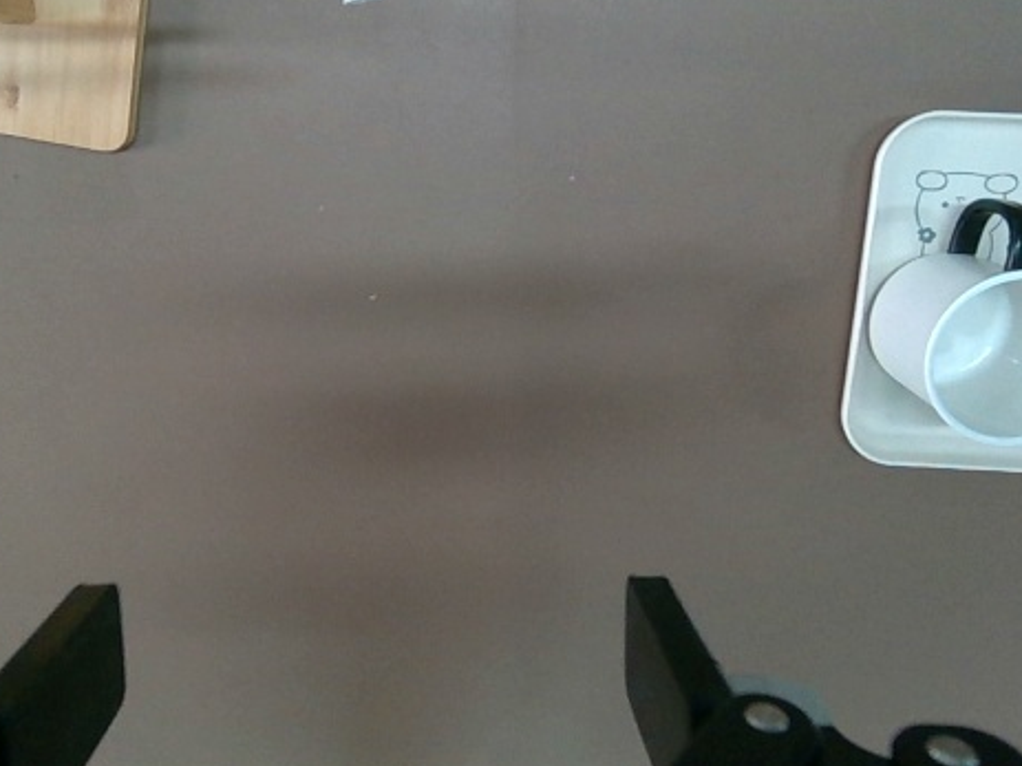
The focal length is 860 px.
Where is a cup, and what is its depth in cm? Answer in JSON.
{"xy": [992, 358], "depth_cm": 52.5}
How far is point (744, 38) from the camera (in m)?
0.50
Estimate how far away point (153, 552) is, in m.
0.58
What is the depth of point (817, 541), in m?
0.56
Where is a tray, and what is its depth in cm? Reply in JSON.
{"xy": [879, 201], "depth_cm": 51.2}
